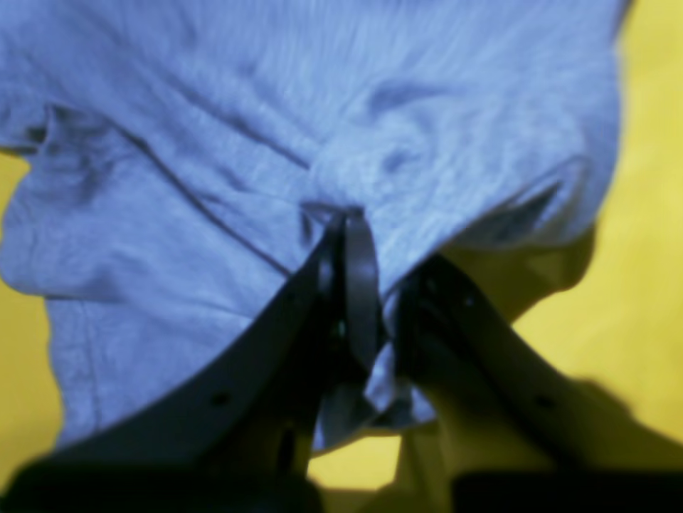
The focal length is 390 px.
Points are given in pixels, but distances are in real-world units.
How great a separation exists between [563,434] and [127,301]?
147 millimetres

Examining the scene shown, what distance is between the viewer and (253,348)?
0.234 feet

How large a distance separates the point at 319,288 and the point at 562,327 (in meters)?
0.10

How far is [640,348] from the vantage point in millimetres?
128

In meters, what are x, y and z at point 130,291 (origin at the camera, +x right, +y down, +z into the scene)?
(-0.075, 0.013, 0.148)

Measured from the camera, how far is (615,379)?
0.13 m

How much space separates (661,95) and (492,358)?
14.0 cm

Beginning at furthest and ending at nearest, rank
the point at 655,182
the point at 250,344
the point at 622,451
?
the point at 655,182
the point at 250,344
the point at 622,451

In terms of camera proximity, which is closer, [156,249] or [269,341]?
[269,341]

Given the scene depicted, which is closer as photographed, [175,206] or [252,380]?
[252,380]

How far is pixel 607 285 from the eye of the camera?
0.13 m

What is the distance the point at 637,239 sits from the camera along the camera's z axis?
13.2cm

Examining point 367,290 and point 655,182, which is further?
point 655,182

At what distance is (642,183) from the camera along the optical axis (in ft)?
0.44

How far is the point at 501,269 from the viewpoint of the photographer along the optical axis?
0.13m

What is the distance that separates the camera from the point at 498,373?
61 mm

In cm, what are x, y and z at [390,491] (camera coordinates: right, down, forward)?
(1.9, 8.7, 14.3)

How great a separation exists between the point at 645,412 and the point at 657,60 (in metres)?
0.13

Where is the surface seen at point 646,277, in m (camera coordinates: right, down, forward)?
(0.109, 0.008, 0.130)

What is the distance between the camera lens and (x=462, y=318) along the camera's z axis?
0.08 meters

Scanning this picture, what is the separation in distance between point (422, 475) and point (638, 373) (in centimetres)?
8.5

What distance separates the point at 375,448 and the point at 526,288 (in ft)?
0.27

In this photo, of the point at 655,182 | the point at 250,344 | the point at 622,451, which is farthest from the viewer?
the point at 655,182
